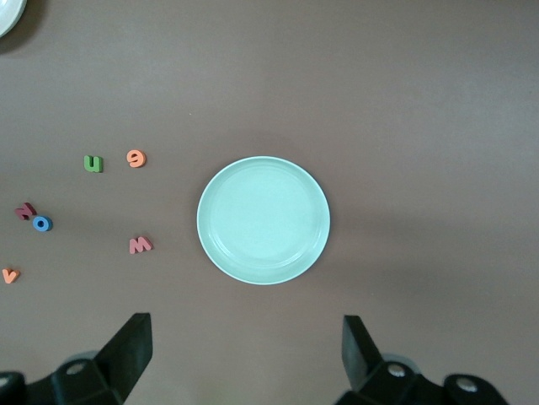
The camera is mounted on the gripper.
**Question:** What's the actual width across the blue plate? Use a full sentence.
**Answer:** The estimated width of the blue plate is 0.198 metres.

